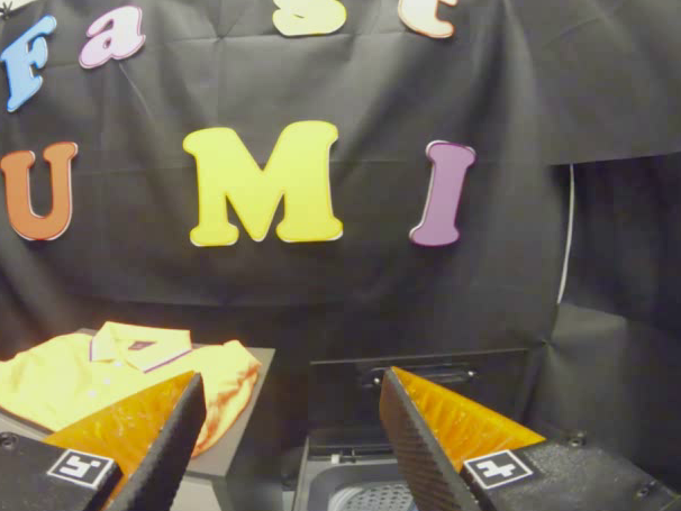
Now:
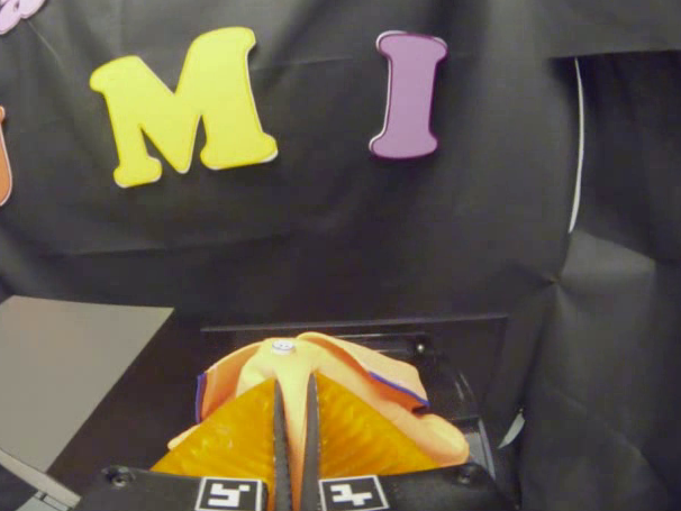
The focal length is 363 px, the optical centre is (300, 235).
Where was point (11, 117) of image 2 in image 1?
[83, 156]
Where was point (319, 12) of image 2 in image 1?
[387, 120]
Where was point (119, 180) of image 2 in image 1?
[194, 239]
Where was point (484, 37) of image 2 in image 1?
[504, 143]
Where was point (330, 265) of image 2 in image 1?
[365, 329]
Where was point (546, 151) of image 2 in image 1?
[542, 239]
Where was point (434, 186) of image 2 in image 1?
[453, 268]
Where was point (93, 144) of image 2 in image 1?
[171, 201]
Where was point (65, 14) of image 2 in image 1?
[160, 66]
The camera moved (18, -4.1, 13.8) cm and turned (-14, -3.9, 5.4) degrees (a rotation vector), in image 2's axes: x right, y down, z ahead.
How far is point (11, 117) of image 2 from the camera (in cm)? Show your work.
Same point in image 1: (83, 156)
Lens distortion: too large to triangulate
Depth by eye: about 63.9 cm
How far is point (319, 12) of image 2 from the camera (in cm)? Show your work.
Same point in image 1: (387, 120)
Lens distortion: too large to triangulate
Depth by eye: about 54.3 cm
